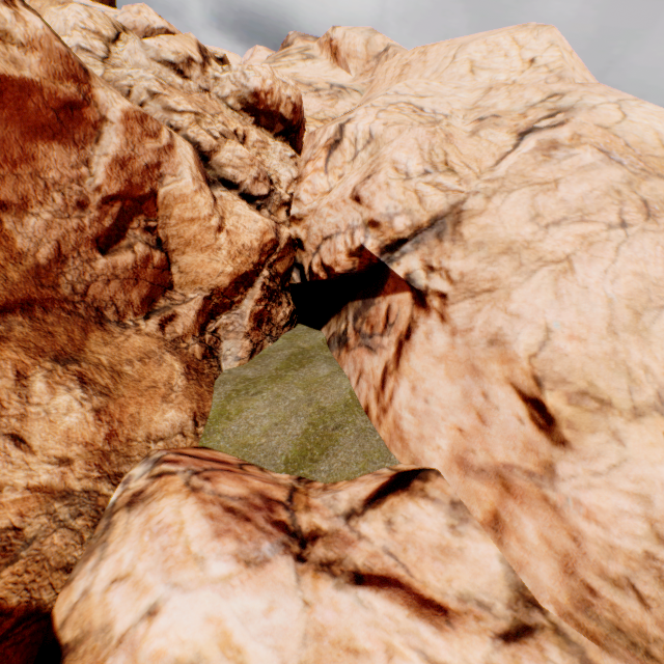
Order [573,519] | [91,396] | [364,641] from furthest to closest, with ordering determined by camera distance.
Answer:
[91,396] → [573,519] → [364,641]

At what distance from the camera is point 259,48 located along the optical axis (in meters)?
48.3

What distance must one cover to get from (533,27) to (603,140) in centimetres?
1146

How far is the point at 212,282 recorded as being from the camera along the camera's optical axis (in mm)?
10852

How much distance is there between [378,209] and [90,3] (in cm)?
5445

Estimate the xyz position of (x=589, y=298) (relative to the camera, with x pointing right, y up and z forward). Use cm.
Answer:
(493, 64, 634)

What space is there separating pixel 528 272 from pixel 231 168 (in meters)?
9.43

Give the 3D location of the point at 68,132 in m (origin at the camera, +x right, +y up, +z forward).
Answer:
(-5.26, 3.99, 6.64)

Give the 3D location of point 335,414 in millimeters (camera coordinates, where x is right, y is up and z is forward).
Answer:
(112, -2546, 10250)

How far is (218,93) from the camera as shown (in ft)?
39.0

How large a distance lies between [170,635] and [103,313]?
6.78 meters

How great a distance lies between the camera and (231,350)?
12.6 metres

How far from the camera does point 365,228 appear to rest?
10.0m

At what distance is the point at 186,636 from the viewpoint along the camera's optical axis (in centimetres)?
444

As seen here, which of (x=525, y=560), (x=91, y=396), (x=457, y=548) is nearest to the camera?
(x=525, y=560)

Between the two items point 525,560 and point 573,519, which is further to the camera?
point 525,560

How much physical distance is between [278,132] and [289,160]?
1.45 metres

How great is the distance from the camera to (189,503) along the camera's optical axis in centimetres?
634

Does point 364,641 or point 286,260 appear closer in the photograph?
point 364,641

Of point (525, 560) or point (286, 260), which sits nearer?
point (525, 560)

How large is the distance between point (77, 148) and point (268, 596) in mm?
9185

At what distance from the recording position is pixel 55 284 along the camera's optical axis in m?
6.96

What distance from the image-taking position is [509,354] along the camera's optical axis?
21.9 feet
